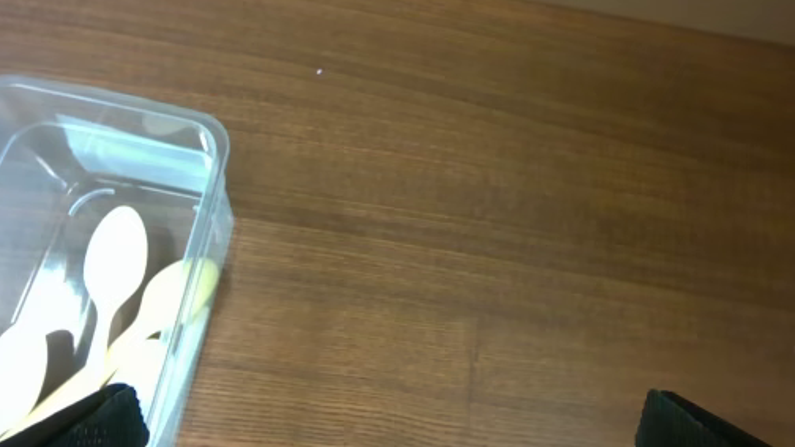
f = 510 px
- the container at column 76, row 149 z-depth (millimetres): 311
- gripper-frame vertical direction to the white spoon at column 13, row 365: down
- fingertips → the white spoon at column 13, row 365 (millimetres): 291
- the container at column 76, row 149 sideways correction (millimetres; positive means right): -193
